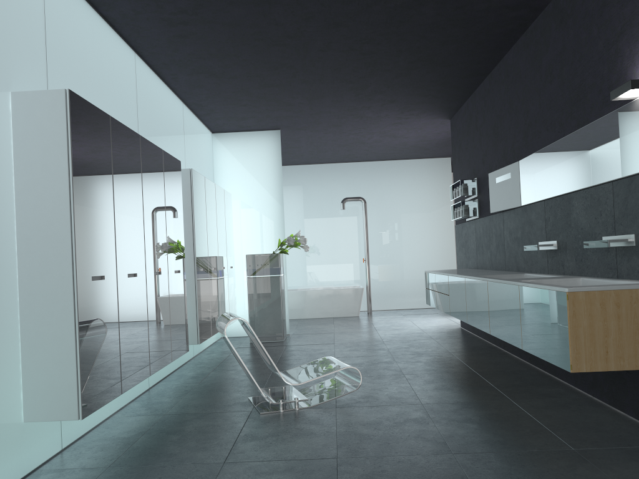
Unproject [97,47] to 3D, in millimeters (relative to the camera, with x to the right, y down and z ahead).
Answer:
(-2082, -1915, 5194)

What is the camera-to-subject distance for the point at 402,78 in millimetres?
7602

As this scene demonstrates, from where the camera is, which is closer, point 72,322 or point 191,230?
point 72,322

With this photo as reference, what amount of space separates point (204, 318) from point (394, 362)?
8.29 feet

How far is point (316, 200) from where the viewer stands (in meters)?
14.0

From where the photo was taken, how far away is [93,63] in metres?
5.09

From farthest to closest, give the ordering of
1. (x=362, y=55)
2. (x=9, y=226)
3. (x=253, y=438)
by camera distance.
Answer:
(x=362, y=55), (x=253, y=438), (x=9, y=226)

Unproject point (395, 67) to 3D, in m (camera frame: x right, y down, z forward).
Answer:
(0.98, -2.38, 7.16)

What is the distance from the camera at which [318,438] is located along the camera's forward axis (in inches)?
165

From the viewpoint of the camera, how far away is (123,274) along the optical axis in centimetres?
451

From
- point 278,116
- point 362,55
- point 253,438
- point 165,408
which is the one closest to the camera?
point 253,438

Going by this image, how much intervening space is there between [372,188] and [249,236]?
4796 mm

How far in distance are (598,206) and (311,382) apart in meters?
3.37

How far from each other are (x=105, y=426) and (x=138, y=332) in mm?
851

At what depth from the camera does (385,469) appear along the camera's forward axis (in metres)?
3.50

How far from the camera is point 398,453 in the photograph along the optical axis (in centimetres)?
379

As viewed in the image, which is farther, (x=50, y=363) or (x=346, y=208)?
(x=346, y=208)

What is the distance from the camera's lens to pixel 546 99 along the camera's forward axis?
567 cm

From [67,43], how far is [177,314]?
2.85 m

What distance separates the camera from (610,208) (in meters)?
4.45

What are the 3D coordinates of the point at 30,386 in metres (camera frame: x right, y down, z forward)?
(-1.92, 0.90, 3.68)

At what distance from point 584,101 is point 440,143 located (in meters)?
7.39

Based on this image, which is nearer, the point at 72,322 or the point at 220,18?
the point at 72,322
